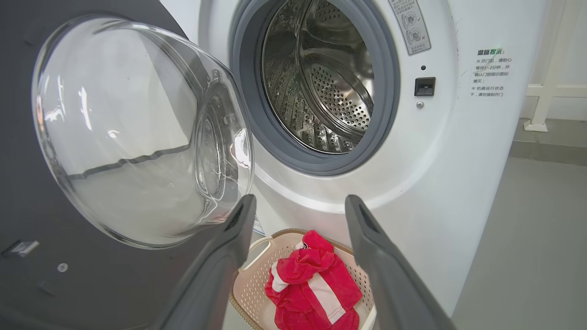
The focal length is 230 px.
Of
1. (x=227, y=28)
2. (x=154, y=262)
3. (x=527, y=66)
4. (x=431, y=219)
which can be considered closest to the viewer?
(x=527, y=66)

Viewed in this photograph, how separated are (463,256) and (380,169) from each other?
0.195 meters

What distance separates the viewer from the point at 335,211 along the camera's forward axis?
0.487 metres

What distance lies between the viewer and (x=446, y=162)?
30.0cm

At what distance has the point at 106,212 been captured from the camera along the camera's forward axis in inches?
8.76

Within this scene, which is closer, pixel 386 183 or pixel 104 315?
pixel 104 315

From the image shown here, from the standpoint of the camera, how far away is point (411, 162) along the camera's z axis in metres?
0.345

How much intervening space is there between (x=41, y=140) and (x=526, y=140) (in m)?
1.352

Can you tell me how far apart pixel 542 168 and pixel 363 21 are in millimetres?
1030

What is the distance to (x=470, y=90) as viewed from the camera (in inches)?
9.65

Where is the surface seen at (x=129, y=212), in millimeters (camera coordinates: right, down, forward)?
(-179, 31, 243)

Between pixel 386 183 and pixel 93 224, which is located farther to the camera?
pixel 386 183

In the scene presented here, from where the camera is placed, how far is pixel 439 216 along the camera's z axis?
0.348 metres

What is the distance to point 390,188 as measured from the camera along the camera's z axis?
38.9 centimetres

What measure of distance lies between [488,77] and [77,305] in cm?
46.0

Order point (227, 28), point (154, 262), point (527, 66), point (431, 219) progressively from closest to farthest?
point (527, 66)
point (154, 262)
point (431, 219)
point (227, 28)

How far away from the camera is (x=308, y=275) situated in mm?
461

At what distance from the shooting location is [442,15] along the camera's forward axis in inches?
9.24

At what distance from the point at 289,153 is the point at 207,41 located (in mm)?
290

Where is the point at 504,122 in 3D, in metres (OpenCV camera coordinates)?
(0.236, -0.070, 0.242)

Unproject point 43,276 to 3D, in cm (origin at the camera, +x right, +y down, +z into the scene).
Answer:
(-20.2, 7.4, 17.1)

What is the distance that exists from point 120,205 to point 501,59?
16.59 inches
